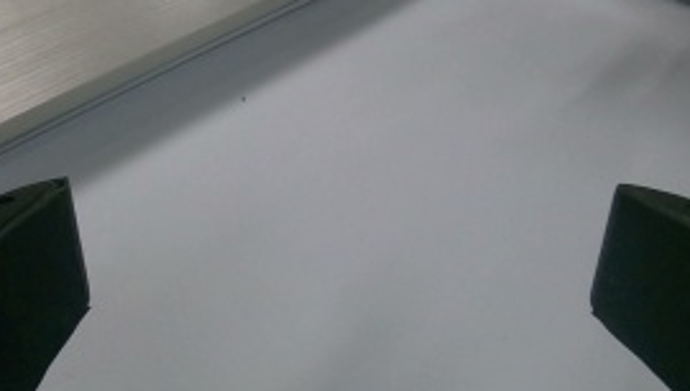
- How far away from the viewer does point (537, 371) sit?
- 7.2 inches
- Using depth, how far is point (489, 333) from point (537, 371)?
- 0.7 inches
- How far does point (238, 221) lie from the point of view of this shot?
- 8.4 inches
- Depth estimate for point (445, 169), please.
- 9.7 inches
